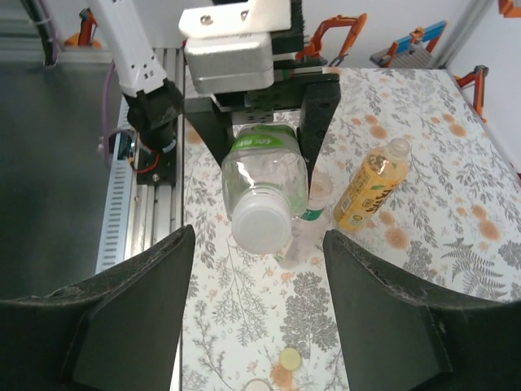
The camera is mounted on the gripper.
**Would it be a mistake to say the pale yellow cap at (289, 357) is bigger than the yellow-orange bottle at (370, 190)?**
Yes.

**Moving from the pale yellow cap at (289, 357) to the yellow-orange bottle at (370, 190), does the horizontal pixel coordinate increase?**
Yes.

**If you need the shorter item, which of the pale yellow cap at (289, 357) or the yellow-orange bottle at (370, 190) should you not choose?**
The yellow-orange bottle.

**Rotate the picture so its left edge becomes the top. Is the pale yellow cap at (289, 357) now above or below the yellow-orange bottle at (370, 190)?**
Above.

